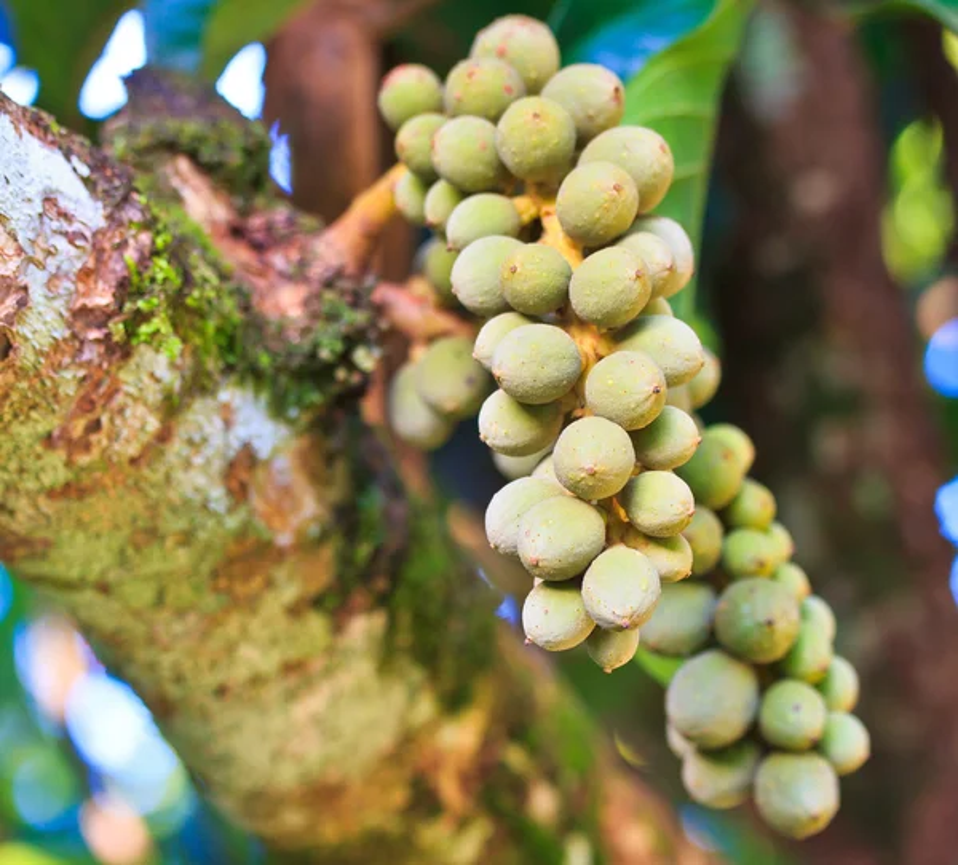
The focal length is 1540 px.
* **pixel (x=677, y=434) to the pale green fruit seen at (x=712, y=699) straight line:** 10.1 centimetres
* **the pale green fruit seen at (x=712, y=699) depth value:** 48.4 centimetres
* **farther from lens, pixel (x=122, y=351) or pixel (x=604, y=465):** Pixel (x=122, y=351)
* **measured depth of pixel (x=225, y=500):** 52.1 centimetres
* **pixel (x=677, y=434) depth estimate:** 43.0 centimetres
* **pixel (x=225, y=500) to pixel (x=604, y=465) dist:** 16.5 centimetres
